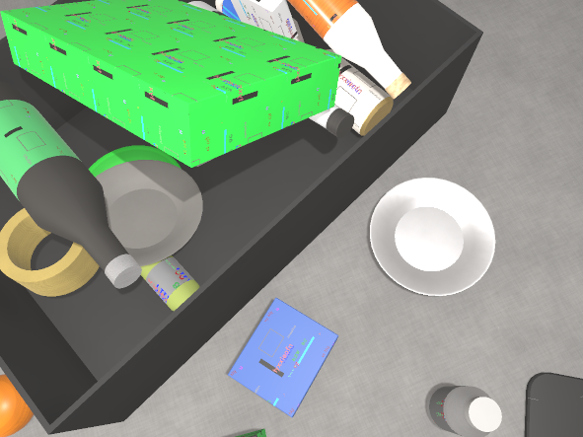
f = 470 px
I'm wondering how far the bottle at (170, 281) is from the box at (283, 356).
166 millimeters.
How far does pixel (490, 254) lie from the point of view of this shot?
598 millimeters.
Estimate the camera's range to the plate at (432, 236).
629 millimeters.
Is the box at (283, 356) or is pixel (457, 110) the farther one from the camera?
Pixel (457, 110).
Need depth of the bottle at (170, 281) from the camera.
582 millimeters.
